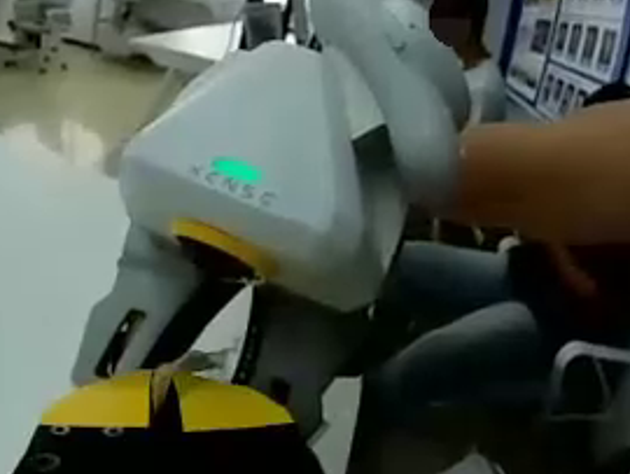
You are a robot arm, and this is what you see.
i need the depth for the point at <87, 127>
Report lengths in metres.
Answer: 2.895 m.
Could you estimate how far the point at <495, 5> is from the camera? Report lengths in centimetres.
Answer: 409.5 cm.
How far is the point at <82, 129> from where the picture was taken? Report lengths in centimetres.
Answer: 284.7 cm.
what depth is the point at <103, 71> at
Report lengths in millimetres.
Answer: 4131 mm.
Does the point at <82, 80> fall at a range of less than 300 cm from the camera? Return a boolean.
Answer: False
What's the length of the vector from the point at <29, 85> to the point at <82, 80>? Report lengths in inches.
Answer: 21.5 in.
